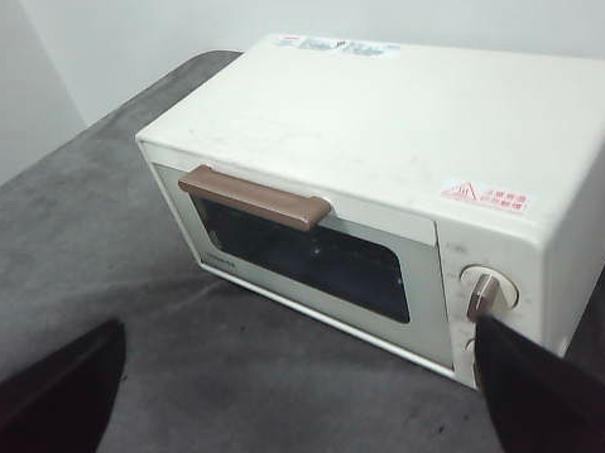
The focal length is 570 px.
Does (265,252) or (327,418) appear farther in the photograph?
(265,252)

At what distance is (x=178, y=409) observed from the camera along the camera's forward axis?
0.521m

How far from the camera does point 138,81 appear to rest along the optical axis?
1.287 m

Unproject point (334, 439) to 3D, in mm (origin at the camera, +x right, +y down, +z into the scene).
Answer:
(25, 171, 468)

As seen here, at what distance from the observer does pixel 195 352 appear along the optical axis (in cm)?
56.3

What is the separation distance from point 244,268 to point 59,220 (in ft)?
1.167

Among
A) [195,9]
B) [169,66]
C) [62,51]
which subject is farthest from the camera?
[62,51]

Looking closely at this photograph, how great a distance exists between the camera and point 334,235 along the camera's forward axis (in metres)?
0.431

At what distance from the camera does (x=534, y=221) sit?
0.320m

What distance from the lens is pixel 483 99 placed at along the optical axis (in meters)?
0.420

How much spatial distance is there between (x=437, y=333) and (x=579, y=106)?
0.189 m

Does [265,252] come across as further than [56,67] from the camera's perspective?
No

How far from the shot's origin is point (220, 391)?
52.4 cm

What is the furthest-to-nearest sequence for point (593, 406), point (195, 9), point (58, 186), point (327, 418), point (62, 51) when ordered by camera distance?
1. point (62, 51)
2. point (195, 9)
3. point (58, 186)
4. point (327, 418)
5. point (593, 406)

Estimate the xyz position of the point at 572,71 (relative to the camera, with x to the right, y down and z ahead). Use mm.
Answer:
(200, -115, 419)

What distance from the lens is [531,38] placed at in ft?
2.387

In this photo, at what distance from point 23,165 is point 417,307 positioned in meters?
1.388

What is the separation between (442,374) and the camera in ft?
1.518

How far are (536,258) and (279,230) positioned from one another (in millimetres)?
218

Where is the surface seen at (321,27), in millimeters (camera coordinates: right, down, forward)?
(30, -320, 898)

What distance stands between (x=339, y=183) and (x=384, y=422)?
0.686 feet

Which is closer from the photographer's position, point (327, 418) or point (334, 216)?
point (334, 216)

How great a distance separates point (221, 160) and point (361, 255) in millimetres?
131
